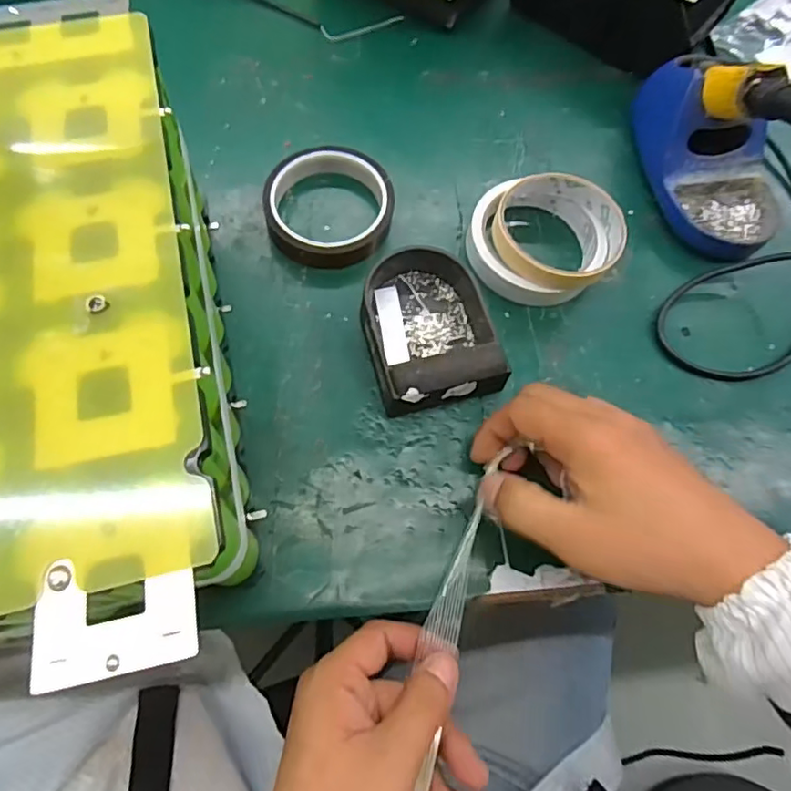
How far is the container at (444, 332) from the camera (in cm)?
37.1
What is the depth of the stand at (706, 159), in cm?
41.4
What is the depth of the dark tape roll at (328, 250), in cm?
42.1
